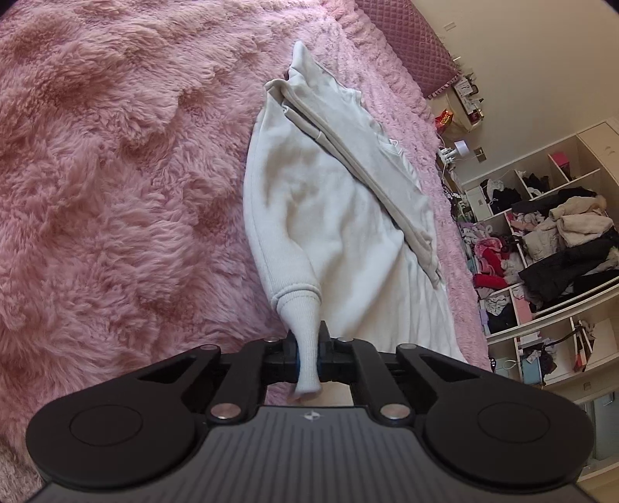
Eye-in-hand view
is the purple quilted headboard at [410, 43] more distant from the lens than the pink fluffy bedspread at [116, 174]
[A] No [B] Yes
[B] Yes

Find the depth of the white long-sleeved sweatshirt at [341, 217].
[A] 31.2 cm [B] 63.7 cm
[A] 31.2 cm

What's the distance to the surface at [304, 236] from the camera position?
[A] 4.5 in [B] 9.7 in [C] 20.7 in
[B] 9.7 in

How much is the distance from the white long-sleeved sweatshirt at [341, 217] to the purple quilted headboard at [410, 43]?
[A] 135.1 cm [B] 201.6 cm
[B] 201.6 cm

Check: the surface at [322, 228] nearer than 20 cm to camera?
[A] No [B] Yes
[A] No

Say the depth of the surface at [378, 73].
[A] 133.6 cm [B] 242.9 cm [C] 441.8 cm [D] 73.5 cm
[A] 133.6 cm

